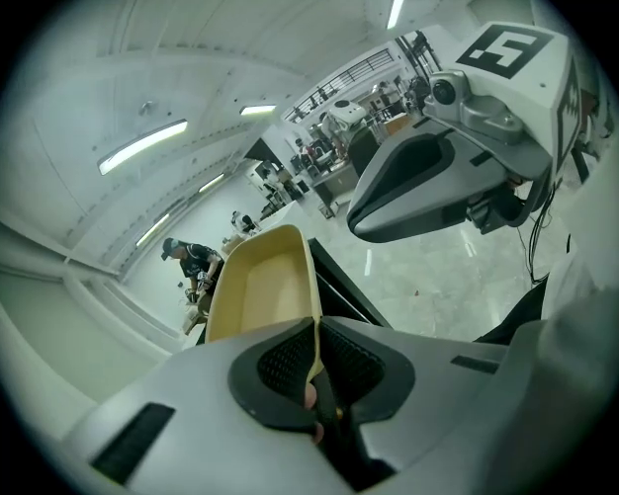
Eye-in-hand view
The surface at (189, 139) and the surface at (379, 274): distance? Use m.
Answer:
3.58
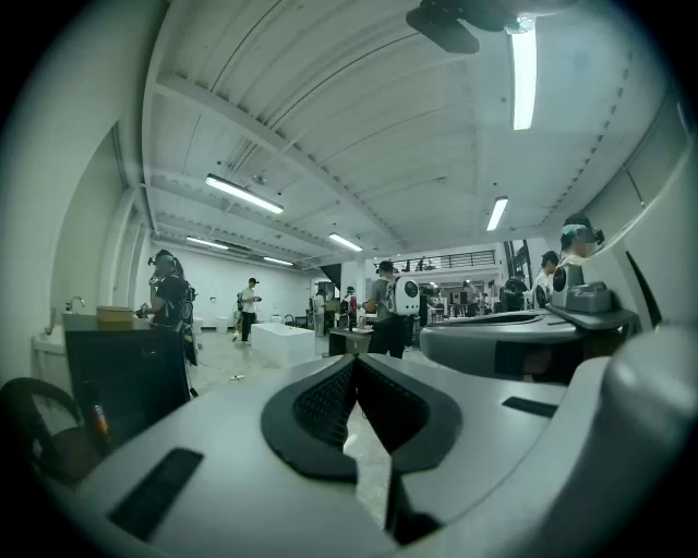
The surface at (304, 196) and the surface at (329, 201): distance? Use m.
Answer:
0.41
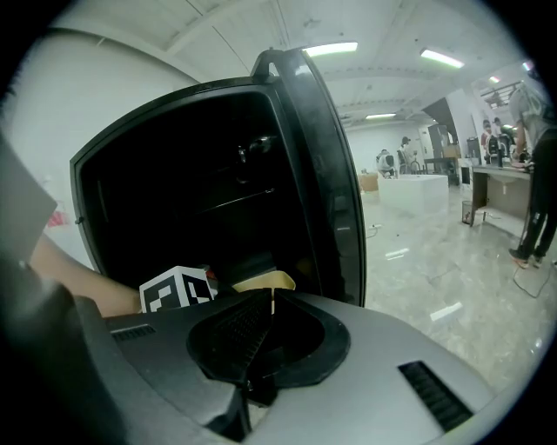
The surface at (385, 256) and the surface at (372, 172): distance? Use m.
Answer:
4.46
